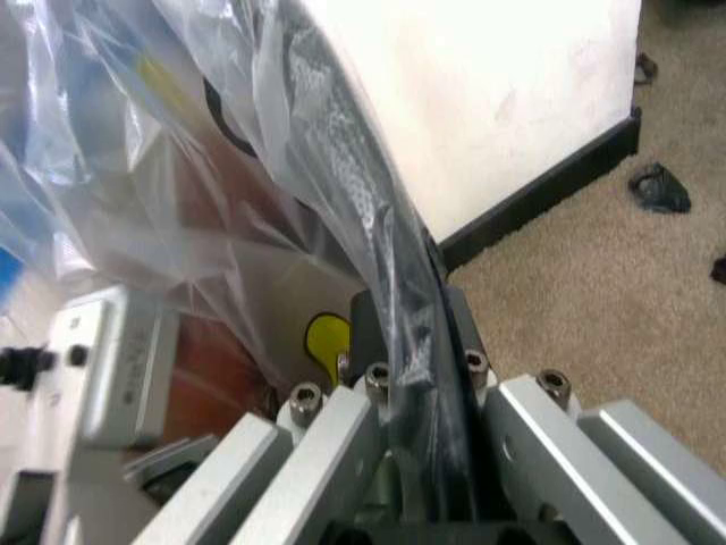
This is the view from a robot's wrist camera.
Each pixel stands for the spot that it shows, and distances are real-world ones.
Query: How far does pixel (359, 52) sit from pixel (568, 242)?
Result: 0.343 meters
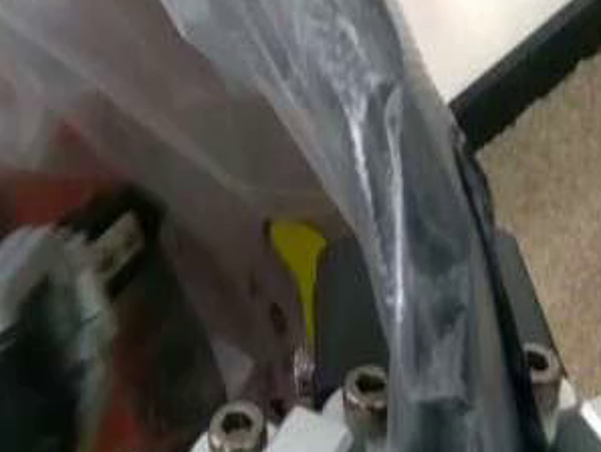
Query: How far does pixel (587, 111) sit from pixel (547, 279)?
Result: 0.112 meters
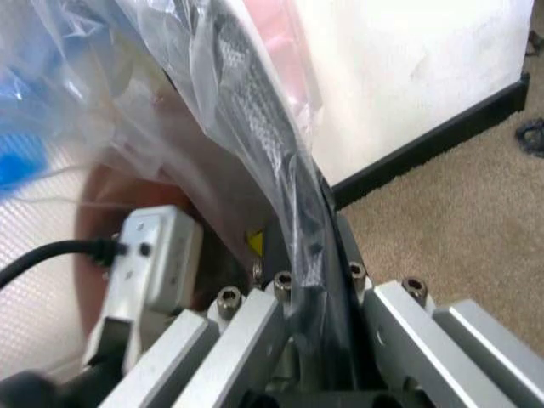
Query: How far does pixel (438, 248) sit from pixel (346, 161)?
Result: 0.186 meters
